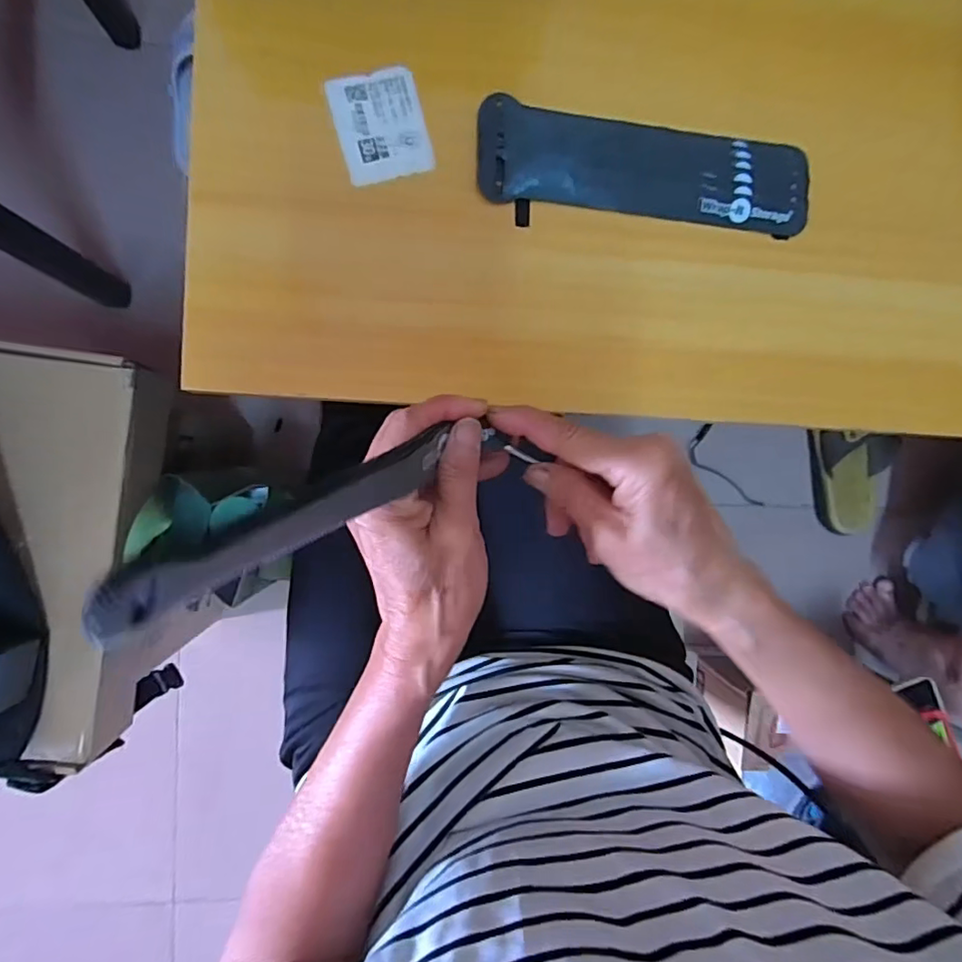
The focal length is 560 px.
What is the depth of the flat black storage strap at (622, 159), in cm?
33.0
